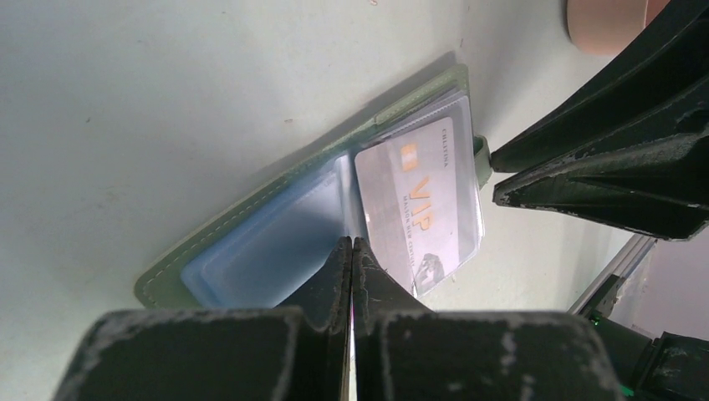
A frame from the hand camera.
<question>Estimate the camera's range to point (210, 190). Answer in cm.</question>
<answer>11.4 centimetres</answer>
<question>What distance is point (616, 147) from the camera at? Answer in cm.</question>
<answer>13.7 centimetres</answer>
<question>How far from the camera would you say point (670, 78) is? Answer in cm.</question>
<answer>14.0 centimetres</answer>
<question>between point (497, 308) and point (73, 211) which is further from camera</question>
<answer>Point (497, 308)</answer>
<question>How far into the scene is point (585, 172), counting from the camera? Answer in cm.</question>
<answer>15.3 centimetres</answer>
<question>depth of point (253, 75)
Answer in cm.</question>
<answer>11.3 centimetres</answer>
